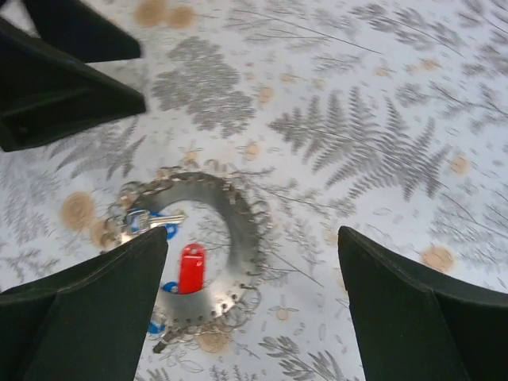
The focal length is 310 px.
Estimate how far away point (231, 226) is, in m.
0.285
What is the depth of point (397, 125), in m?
0.275
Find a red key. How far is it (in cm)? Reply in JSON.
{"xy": [191, 281], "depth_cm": 28.1}
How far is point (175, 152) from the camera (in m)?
0.312
